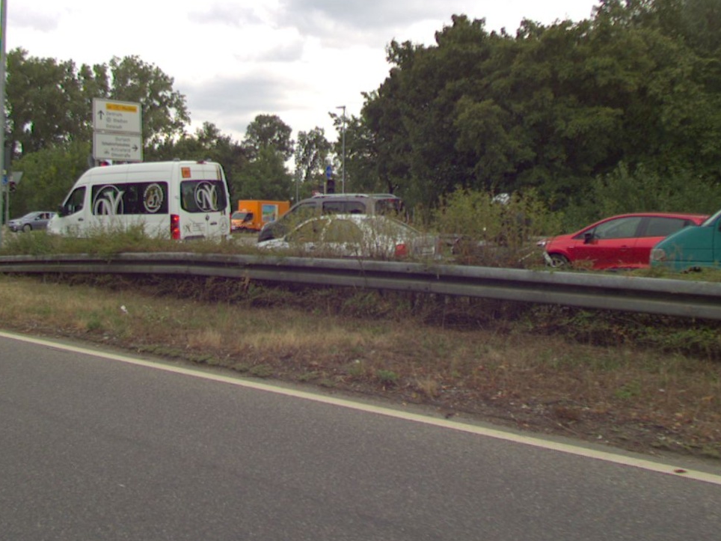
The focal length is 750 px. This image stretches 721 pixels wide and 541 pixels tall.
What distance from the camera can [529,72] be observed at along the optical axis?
3146 centimetres

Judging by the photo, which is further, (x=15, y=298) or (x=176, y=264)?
(x=15, y=298)

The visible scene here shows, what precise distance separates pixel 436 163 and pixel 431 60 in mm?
5437

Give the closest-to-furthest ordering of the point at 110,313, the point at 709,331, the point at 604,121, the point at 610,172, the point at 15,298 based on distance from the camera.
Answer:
1. the point at 709,331
2. the point at 110,313
3. the point at 15,298
4. the point at 604,121
5. the point at 610,172

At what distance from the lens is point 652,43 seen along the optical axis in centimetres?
3404

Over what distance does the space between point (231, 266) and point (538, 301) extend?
416cm

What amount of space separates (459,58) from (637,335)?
3141 centimetres

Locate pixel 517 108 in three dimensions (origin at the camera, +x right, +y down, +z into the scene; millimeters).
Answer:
(6796, -6875, 32696)

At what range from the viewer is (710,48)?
3606 cm

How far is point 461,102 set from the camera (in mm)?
41193

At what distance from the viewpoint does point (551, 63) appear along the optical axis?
31.8m

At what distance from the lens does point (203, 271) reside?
1013 cm

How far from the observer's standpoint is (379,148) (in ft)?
163

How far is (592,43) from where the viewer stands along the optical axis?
105 ft

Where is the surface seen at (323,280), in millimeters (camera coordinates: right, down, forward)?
(-445, 105, 8780)

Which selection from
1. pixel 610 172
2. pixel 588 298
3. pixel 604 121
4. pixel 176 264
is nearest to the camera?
pixel 588 298

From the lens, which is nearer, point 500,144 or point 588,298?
point 588,298

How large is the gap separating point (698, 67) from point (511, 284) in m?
30.4

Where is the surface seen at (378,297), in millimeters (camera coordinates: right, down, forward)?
(200, 304, 8911)

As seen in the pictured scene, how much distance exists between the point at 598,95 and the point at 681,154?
199 inches

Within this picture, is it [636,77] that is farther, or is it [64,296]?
[636,77]

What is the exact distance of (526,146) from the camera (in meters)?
32.5

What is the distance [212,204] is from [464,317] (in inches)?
449
